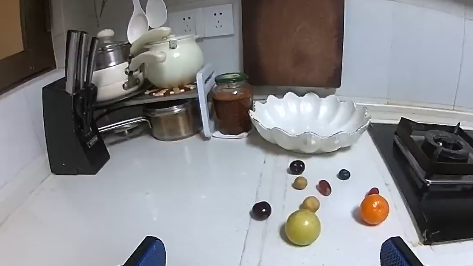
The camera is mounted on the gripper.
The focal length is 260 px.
<question>What's the z-distance of the yellow-green round fruit @ [302, 227] from the camera? Report lengths in inches. No need to be exact.</question>
<answer>13 in</answer>
<question>gripper aperture needed for the yellow-green round fruit @ [302, 227]? Report lengths in inches. No need to be exact.</question>
<answer>2 in</answer>
<question>What's the length of the vector from the yellow-green round fruit @ [302, 227] to the white scalloped bowl @ [309, 123]? Report lengths in inches. No need to be exact.</question>
<answer>16 in</answer>
<question>Which is nearer to the camera, would you say: the white teapot or the white scalloped bowl?</question>
<answer>the white teapot</answer>
